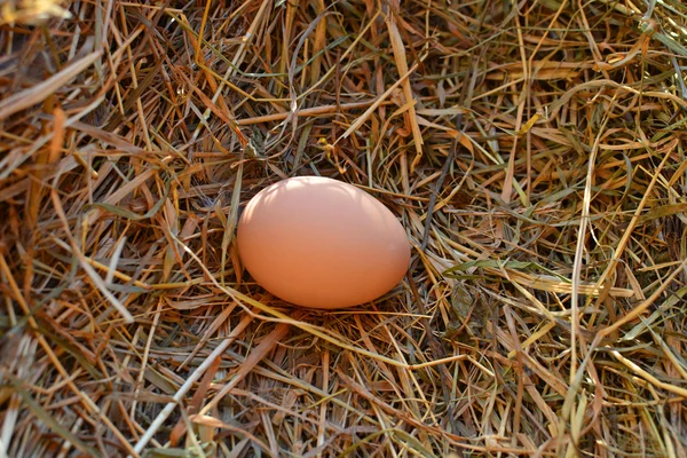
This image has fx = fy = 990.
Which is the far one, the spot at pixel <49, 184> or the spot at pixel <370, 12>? spot at pixel <370, 12>
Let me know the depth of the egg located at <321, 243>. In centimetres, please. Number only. 31.7
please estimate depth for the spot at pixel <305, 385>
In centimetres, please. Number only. 32.0
